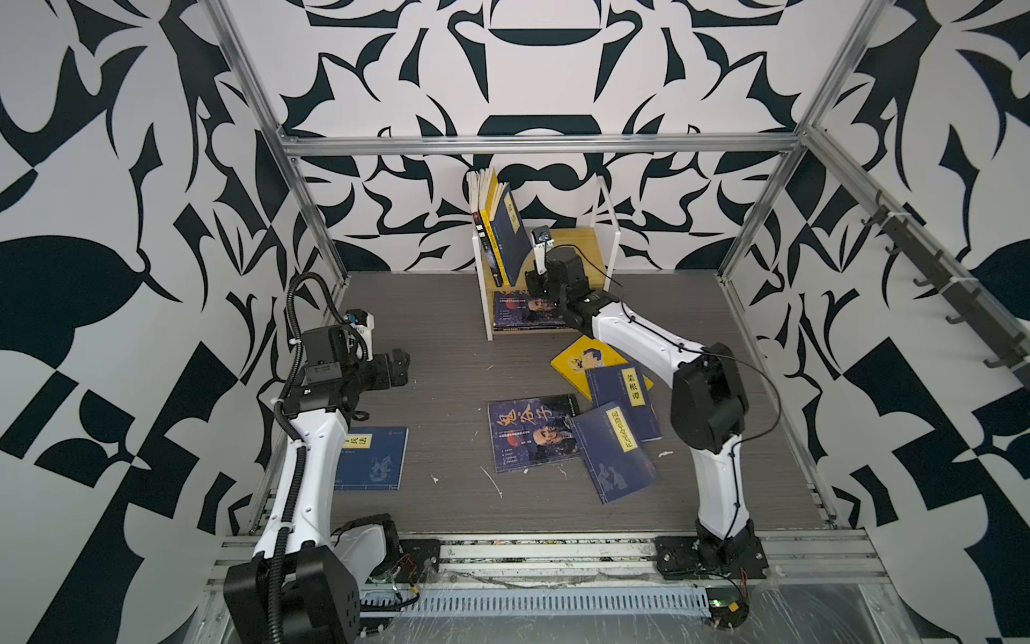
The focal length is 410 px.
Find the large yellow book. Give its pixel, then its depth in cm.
(490, 190), 81.7 cm
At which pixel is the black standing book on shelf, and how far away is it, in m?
(474, 196), 0.799 m
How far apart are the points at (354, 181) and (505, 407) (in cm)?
68.9
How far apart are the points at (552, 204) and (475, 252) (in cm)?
38.6
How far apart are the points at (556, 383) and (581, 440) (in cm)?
16.5
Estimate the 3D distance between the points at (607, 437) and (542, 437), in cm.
14.0
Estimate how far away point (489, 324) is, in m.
1.023
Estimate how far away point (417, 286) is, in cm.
125.7
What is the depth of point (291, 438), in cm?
50.0
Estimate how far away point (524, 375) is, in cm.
102.2
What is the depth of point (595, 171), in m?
1.043
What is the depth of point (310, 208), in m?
1.075
